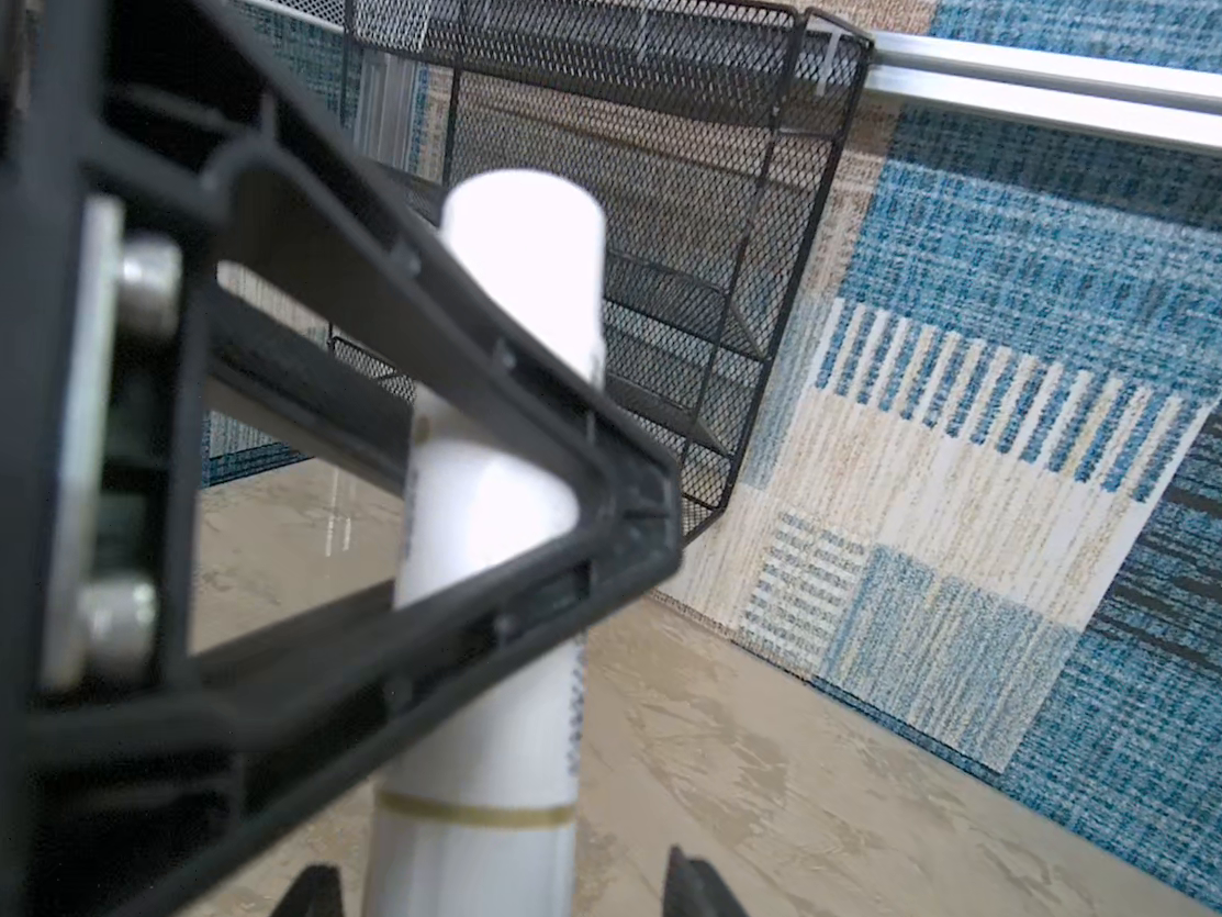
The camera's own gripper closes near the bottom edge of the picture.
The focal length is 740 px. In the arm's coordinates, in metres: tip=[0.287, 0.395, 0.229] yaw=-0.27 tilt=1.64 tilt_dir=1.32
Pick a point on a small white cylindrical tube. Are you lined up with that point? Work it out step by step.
Small white cylindrical tube: at (470, 880)
Spot straight below the gripper: (498, 914)
Gap right in the image ≈ -0.007 m
Gap up in the image ≈ -0.009 m (as if seen from straight overhead; perspective puts the point's pixel above the landing spot)
Image right, in the arm's axes = (cos(yaw), sin(yaw)) = (cos(-0.27), sin(-0.27)) = (0.964, -0.267)
Image up, in the arm's axes = (-sin(yaw), cos(yaw)) = (0.267, 0.964)
Move = gap right × image right + gap up × image up = -0.007 × (0.964, -0.267) + (-0.009) × (0.267, 0.964) = (-0.009, -0.007) m
Target = tip + move = (0.287, 0.395) + (-0.009, -0.007) = (0.278, 0.388) m
Length of the move = √((-0.009)² + (-0.007)²) = 0.011 m
Lined up (within 0.02 m)? 0.011 < 0.02, so yes
